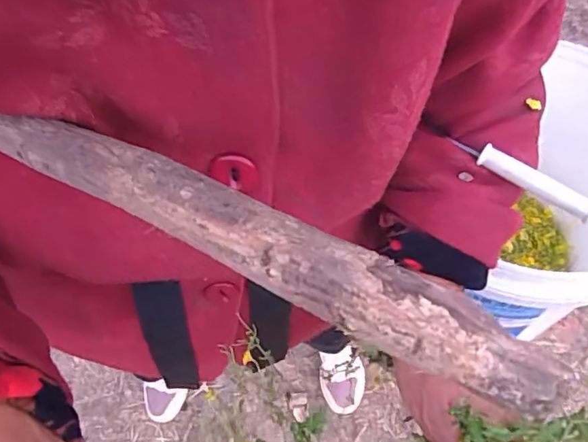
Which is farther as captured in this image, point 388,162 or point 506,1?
point 506,1

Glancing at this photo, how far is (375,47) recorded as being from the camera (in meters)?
0.224

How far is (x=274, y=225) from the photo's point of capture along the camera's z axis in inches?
6.64

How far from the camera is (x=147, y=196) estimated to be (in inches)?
7.31

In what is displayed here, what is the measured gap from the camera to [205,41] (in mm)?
209

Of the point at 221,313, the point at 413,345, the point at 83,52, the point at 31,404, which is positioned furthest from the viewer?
the point at 221,313

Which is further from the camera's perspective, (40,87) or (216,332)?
(216,332)

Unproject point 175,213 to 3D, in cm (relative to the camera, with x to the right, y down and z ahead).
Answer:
(-4.0, -0.2, 18.1)

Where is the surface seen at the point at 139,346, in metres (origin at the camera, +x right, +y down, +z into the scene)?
(-0.120, 0.097, 0.408)

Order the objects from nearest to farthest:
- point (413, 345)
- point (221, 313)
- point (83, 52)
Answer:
point (413, 345), point (83, 52), point (221, 313)

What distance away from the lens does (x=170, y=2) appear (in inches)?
7.97

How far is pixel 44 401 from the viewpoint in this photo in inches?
9.51

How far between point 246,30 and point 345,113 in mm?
60

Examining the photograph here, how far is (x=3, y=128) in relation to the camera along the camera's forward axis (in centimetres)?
22.3

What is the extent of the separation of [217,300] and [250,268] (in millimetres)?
227

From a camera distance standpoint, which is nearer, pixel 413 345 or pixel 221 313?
pixel 413 345

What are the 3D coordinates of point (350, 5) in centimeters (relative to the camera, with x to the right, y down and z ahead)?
(2.2, -8.6, 21.9)

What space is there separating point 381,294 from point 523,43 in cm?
27.5

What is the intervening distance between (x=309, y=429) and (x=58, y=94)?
24.6 centimetres

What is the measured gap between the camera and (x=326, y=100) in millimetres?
243

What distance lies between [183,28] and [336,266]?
0.115 metres

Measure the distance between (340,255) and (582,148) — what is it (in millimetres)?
539

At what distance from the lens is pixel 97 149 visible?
0.200m
